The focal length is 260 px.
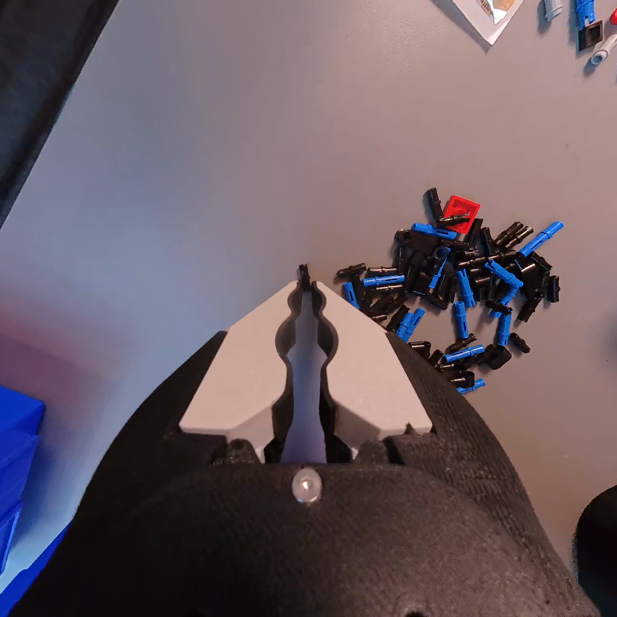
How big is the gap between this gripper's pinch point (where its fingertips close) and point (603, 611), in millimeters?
408

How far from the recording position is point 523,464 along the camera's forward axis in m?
0.20

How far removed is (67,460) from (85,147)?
214mm

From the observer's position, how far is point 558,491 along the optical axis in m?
0.21

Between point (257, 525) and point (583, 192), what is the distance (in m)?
0.21

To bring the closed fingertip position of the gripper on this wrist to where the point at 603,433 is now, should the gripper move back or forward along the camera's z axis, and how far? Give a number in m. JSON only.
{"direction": "forward", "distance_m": 0.042}

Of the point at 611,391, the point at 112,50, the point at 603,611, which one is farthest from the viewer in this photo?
the point at 603,611

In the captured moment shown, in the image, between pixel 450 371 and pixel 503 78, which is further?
pixel 450 371

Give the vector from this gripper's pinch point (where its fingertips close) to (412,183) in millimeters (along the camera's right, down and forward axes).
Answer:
(56, -52, -14)

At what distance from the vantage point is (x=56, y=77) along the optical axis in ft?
0.40

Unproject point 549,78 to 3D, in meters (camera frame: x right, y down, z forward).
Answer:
(0.116, -0.111, 0.125)

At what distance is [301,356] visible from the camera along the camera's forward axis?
170 mm

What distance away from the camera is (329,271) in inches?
6.02

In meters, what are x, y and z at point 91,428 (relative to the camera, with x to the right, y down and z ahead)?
(-0.154, 0.085, 0.183)

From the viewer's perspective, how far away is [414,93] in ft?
0.41

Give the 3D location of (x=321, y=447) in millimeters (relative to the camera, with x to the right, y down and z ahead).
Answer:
(10, 104, 194)

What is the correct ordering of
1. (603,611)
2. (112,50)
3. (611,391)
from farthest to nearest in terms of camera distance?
1. (603,611)
2. (611,391)
3. (112,50)

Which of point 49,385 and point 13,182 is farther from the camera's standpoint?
point 49,385

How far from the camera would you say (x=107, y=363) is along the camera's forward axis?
16.8 cm

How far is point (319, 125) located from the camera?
5.10 inches

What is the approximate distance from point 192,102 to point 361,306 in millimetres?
136

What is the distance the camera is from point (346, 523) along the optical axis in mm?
45

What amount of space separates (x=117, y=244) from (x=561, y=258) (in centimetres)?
25.6

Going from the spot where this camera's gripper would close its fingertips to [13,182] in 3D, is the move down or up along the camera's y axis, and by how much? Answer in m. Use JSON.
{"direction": "up", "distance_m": 0.051}

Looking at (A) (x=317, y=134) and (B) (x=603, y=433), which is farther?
(B) (x=603, y=433)

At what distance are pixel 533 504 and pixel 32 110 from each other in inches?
16.67

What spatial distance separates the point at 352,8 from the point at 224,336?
0.15 meters
